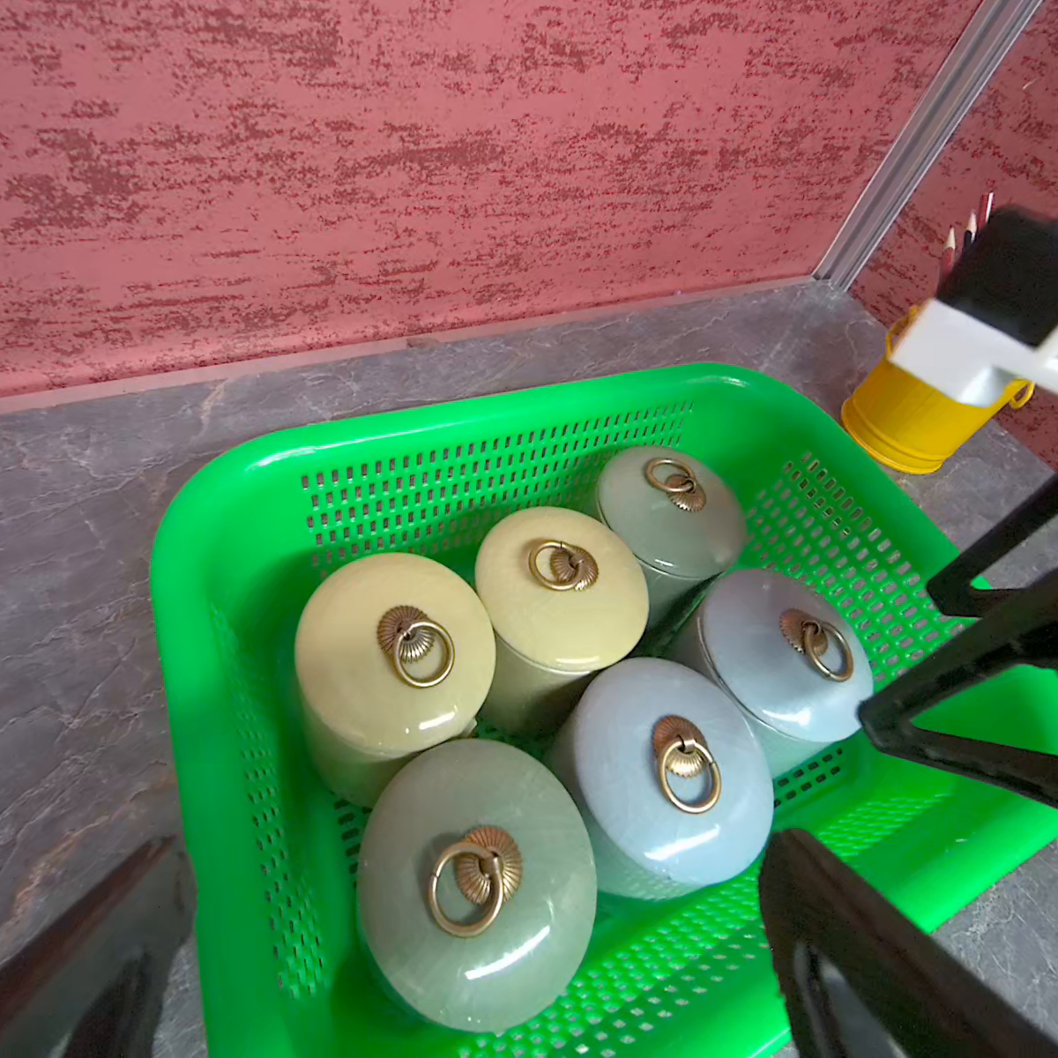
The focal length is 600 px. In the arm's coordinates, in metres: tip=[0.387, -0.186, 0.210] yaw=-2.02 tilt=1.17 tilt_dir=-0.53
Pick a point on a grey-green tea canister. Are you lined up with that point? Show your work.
Grey-green tea canister: pixel (476, 881)
Going straight down, the gripper lands at: (412, 949)
Offset right in the image ~ 0.018 m
Offset up in the image ~ 0.016 m
Image right, in the arm's axes = (cos(yaw), sin(yaw)) = (cos(-2.02), sin(-2.02)) = (-0.434, -0.901)
Image up, in the arm's axes = (-sin(yaw), cos(yaw)) = (0.901, -0.434)
Move = offset right * image right + offset up * image up = 0.018 * (-0.434, -0.901) + 0.016 * (0.901, -0.434) = (0.007, -0.023) m
New position = tip + move = (0.387, -0.186) + (0.007, -0.023) = (0.394, -0.209) m
Distance to move = sqrt(0.007**2 + (-0.023)**2) = 0.024 m
Lined up (within 0.02 m)? 0.024 >= 0.02, so no
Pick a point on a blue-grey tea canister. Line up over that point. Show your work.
Blue-grey tea canister: pixel (779, 650)
Going straight down, the gripper lands at: (412, 949)
Offset right in the image ~ 0.158 m
Offset up in the image ~ 0.106 m
Image right, in the arm's axes = (cos(yaw), sin(yaw)) = (cos(-2.02), sin(-2.02)) = (-0.434, -0.901)
Image up, in the arm's axes = (-sin(yaw), cos(yaw)) = (0.901, -0.434)
Move = offset right * image right + offset up * image up = 0.158 * (-0.434, -0.901) + 0.106 * (0.901, -0.434) = (0.027, -0.188) m
New position = tip + move = (0.387, -0.186) + (0.027, -0.188) = (0.414, -0.374) m
Distance to move = sqrt(0.027**2 + (-0.188)**2) = 0.190 m
Lined up before moving (within 0.02 m)? 0.190 >= 0.02, so no
